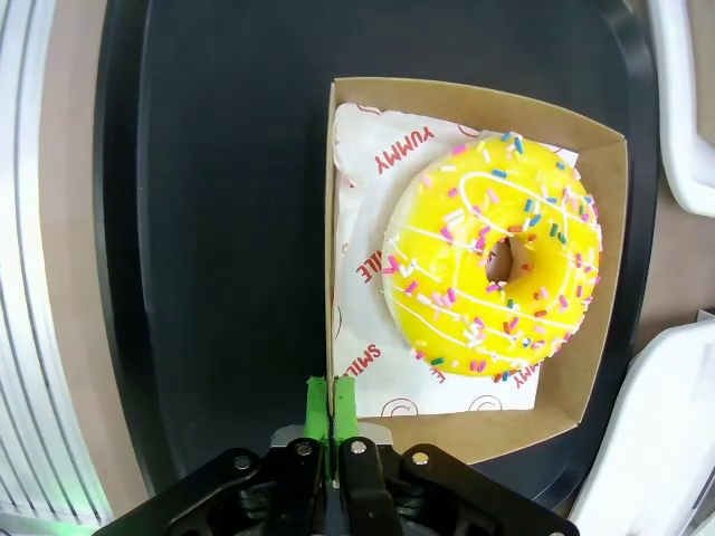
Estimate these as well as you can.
The camera is separated from the tray at (211,223) by 147 millimetres.
From the lens, the surface at (187,126) is about 136 millimetres away.
From the camera's viewpoint, the farther of the surface at (348,199) and the surface at (26,165) is the surface at (26,165).
